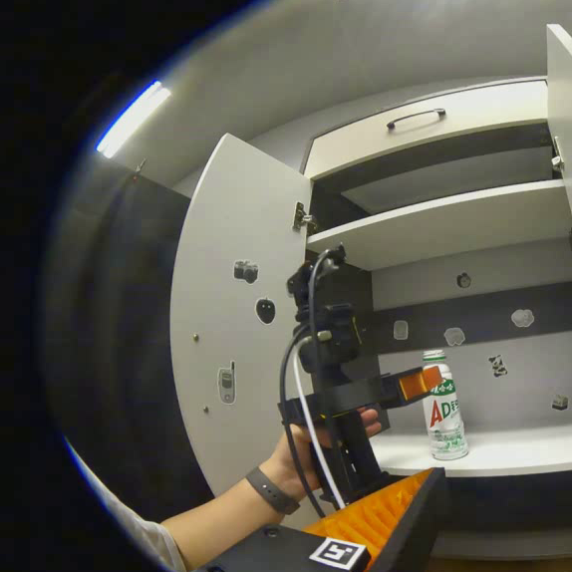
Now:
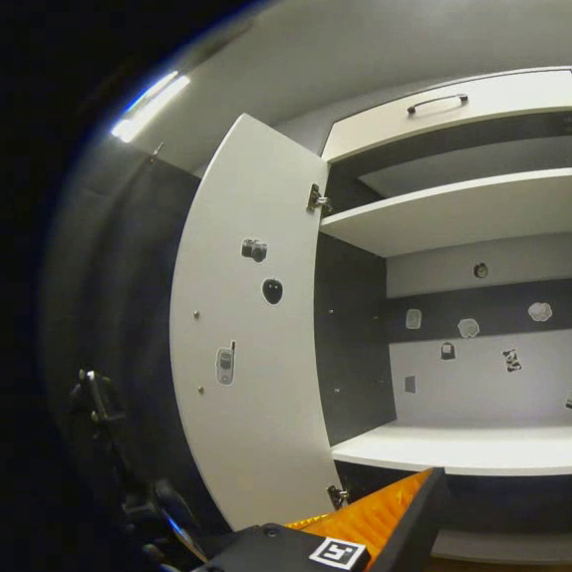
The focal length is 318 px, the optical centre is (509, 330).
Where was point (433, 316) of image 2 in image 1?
[420, 326]
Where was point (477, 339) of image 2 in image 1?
[463, 347]
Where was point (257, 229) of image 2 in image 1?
[247, 251]
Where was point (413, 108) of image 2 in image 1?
[392, 123]
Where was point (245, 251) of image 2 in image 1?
[237, 273]
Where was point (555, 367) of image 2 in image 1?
[540, 370]
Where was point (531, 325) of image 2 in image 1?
[515, 331]
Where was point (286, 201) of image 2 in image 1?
[272, 221]
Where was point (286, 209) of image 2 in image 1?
[273, 229]
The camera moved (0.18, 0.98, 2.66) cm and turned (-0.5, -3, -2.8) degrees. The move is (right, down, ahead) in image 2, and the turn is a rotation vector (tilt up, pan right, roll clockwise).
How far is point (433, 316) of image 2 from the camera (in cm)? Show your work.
In image 1: (420, 326)
Lens distortion: small
Corrected for the turn = (420, 326) rotated by (0.5, 3, 2.8) degrees = (438, 319)
Disparity in x = 438 - 433 = 5 px, too small to triangulate
Depth ~ 73.3 cm
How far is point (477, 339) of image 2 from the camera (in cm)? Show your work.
In image 1: (463, 347)
Lens distortion: small
Corrected for the turn = (463, 347) rotated by (0.5, 3, 2.8) degrees = (479, 342)
Disparity in y = 342 - 339 = 3 px, too small to triangulate
Depth ~ 71.5 cm
